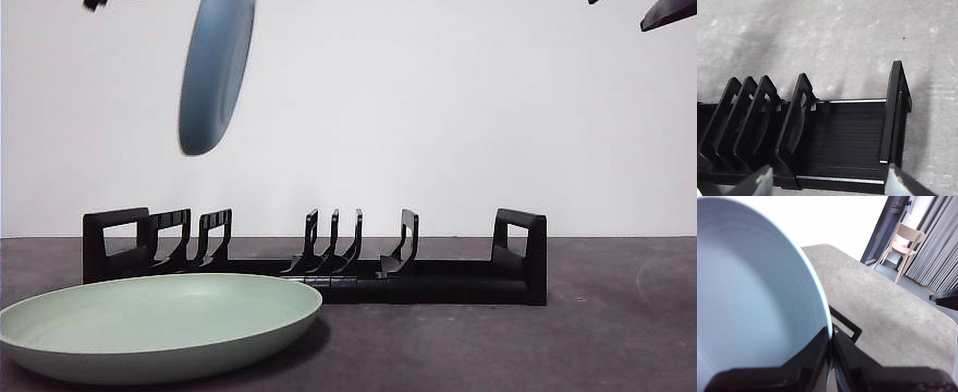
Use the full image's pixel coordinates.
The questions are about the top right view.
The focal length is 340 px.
What's the left-right separation from the fingertips to the rack @ (763, 131)?
8.0 cm left

What's the forward offset of the rack @ (763, 131) from the fingertips along the tool axis?
approximately 26.0 cm

